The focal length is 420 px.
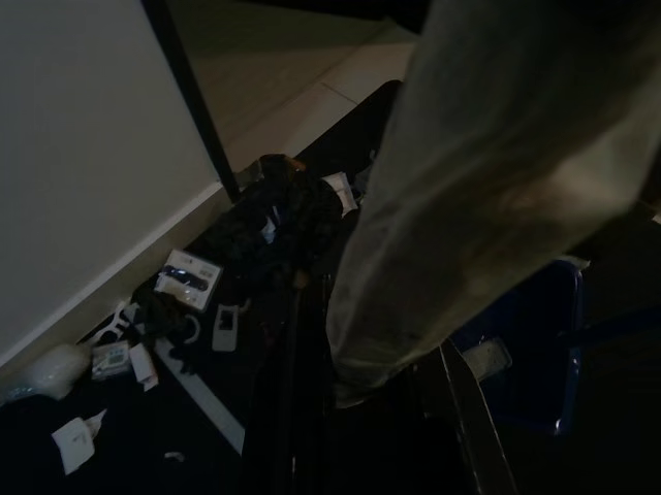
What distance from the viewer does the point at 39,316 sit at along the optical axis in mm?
601

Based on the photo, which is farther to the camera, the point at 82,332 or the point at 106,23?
the point at 82,332

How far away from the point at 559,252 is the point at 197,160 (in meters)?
0.68

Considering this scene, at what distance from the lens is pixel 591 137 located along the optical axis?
1.63 inches

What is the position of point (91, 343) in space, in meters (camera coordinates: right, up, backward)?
(-0.396, -0.157, -0.667)

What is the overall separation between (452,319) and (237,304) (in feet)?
2.16

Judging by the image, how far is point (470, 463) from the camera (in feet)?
0.20

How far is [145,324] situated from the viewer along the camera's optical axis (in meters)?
0.66

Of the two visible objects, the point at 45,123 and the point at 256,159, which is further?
the point at 256,159

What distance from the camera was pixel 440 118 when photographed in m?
0.05

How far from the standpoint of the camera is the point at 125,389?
0.64 metres

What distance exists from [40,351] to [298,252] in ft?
1.39

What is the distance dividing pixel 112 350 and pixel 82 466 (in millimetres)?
168

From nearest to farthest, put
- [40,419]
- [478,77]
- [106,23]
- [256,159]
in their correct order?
[478,77], [106,23], [40,419], [256,159]

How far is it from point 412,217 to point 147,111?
590 mm

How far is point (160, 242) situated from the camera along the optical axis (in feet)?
2.27

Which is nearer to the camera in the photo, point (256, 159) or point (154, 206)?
point (154, 206)

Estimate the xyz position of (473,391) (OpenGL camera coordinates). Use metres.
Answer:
(0.024, -0.025, -0.071)

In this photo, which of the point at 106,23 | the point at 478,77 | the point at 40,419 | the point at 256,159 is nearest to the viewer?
the point at 478,77

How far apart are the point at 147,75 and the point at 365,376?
0.57m

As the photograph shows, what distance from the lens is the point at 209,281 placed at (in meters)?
0.70

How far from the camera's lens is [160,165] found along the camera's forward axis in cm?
61.4

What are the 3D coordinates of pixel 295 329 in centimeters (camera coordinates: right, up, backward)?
(-0.7, -1.5, -7.6)
